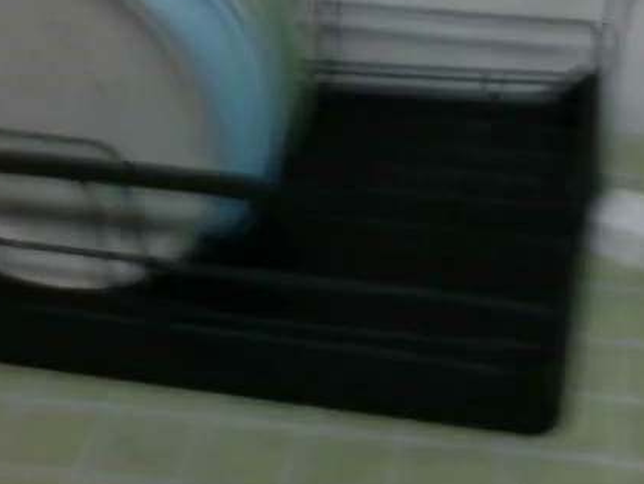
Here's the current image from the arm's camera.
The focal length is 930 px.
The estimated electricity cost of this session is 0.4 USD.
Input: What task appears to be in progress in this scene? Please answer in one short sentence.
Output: The task appears to involve placing plates in a dish rack or removing them from it.
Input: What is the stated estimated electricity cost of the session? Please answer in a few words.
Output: 0.4 USD
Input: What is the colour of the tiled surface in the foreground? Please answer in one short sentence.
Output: The tiled surface is light green.
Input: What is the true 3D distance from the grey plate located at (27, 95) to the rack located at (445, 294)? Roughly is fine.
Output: 0.24 metres.
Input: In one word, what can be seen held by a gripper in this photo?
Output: Nothing
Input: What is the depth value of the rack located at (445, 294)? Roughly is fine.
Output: 0.49 metres.
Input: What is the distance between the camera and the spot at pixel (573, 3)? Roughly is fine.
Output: 0.63 metres.
